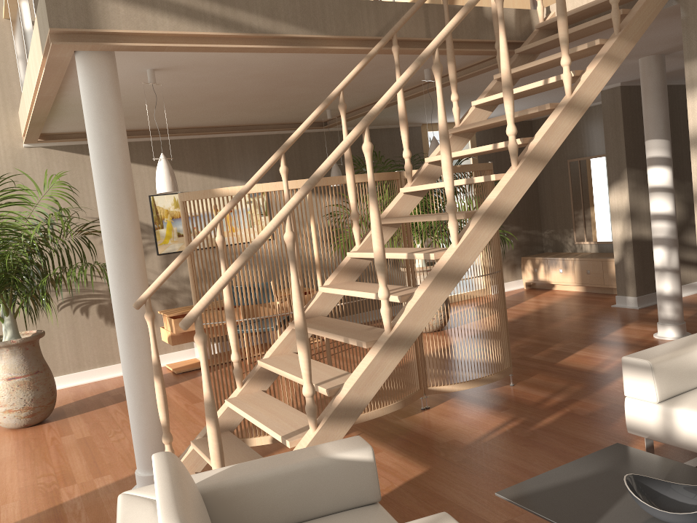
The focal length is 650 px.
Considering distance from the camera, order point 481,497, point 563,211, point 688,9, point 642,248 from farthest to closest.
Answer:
point 563,211 > point 642,248 > point 688,9 > point 481,497

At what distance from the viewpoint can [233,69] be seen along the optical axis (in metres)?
4.46

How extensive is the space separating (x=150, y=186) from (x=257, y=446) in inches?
143

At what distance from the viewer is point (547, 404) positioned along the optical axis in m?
4.27

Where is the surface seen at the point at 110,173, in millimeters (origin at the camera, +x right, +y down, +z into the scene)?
(-1257, -463, 3410)

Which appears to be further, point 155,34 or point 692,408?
point 155,34

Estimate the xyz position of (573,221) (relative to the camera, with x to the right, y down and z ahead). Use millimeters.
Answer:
(3105, -547, 8912)

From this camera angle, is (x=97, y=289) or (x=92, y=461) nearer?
(x=92, y=461)

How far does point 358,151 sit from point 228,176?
1.71 metres

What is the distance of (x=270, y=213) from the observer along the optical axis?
7426 mm

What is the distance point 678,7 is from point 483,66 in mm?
1587

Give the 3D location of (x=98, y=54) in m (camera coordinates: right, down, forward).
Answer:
(-1.30, -1.08, 3.37)

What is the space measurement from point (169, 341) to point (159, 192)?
2619 mm

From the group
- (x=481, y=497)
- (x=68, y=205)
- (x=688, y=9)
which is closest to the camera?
(x=481, y=497)

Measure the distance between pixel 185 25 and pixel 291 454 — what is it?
2353 mm

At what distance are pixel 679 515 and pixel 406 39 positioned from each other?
3.14 m

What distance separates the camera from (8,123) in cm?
613

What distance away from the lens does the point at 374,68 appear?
16.4ft

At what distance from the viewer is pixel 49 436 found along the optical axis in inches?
191

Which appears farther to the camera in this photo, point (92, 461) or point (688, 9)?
point (92, 461)

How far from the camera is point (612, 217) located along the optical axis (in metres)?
7.09

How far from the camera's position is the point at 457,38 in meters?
4.33

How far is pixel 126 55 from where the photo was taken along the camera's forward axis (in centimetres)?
380
